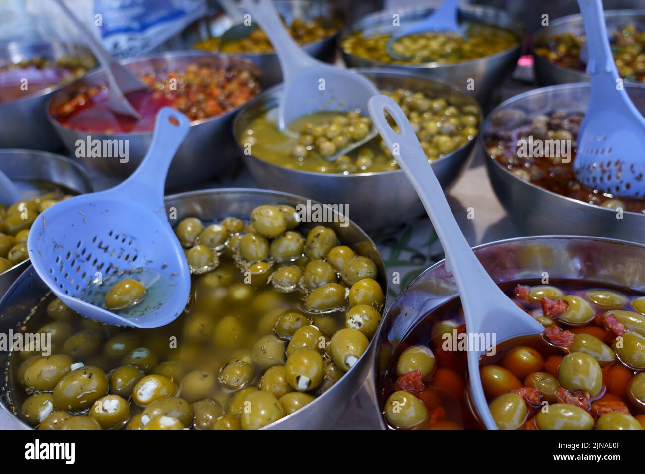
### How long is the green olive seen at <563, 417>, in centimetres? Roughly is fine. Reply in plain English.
In real life, the green olive seen at <563, 417> is about 3 cm long.

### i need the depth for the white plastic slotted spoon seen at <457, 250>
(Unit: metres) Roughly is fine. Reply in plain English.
Relative to the camera, the white plastic slotted spoon seen at <457, 250> sits at a depth of 0.48 m.

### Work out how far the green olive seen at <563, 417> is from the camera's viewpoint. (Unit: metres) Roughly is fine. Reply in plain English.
The distance between the lens and the green olive seen at <563, 417> is 0.45 m.

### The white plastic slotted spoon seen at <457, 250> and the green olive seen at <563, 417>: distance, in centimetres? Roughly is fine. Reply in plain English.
Between the white plastic slotted spoon seen at <457, 250> and the green olive seen at <563, 417>, the distance is 12 cm.

